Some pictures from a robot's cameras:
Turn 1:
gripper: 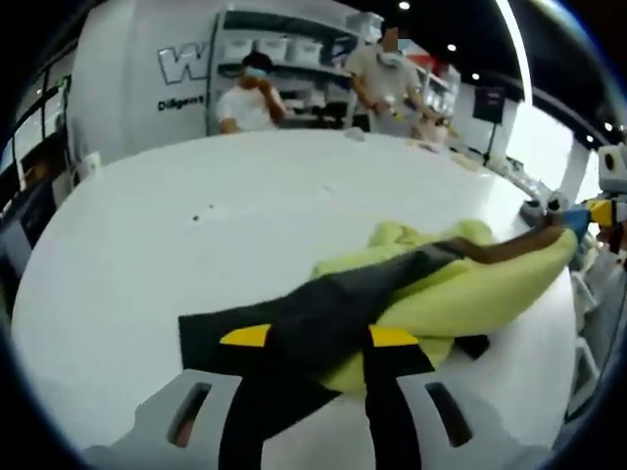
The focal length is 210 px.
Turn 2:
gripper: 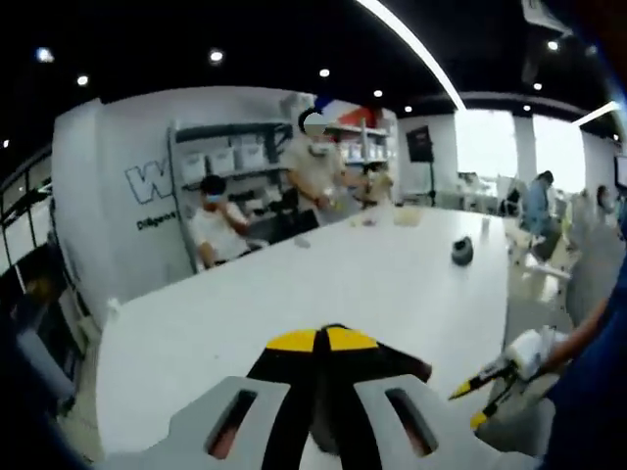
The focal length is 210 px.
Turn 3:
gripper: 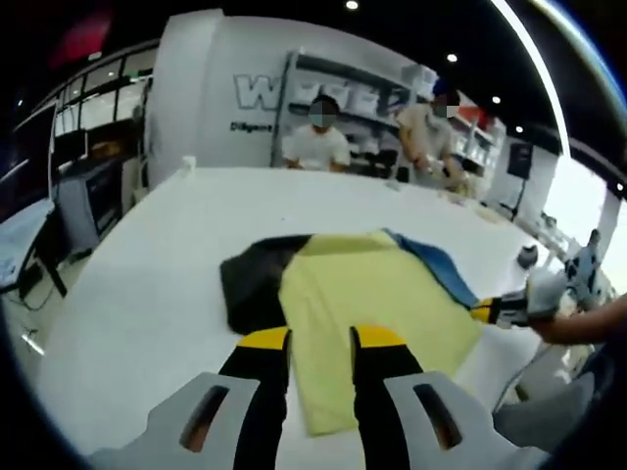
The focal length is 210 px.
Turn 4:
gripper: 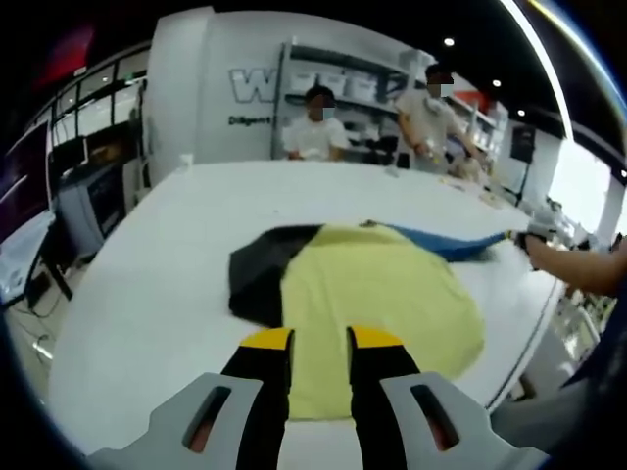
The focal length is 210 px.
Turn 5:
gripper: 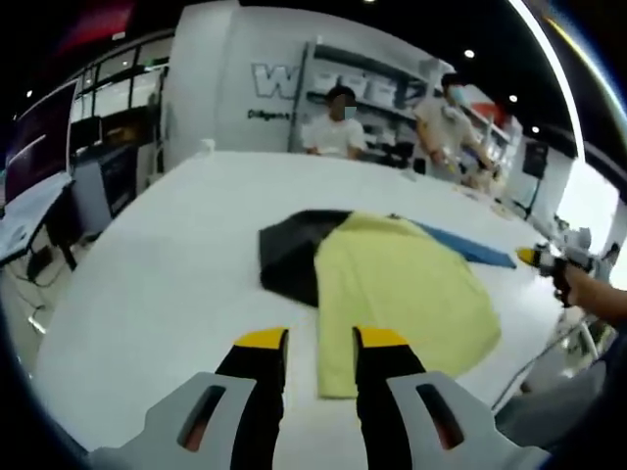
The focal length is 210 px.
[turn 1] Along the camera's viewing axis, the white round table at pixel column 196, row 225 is 32 cm out.
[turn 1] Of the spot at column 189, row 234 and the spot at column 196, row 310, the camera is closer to the spot at column 196, row 310.
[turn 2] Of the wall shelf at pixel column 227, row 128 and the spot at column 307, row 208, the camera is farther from the wall shelf at pixel column 227, row 128.
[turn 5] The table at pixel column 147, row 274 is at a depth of 24 cm.
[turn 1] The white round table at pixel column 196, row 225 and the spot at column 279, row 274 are 19 cm apart.
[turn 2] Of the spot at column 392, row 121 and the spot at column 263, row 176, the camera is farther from the spot at column 392, row 121.
